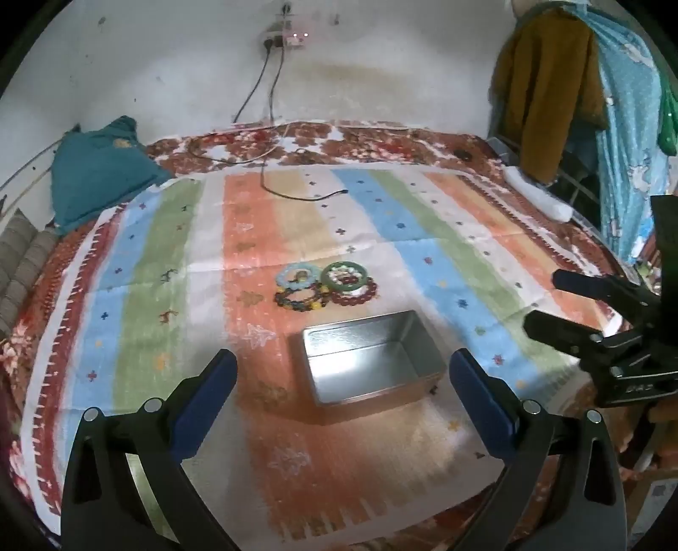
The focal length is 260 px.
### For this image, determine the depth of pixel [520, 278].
501 millimeters, roughly.

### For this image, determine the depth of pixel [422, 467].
216 millimeters, roughly.

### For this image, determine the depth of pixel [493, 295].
448 millimeters, roughly.

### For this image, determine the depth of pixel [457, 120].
1106 millimeters, roughly.

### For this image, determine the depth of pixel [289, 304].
374 millimeters, roughly.

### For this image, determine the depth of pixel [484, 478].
195 millimeters, roughly.

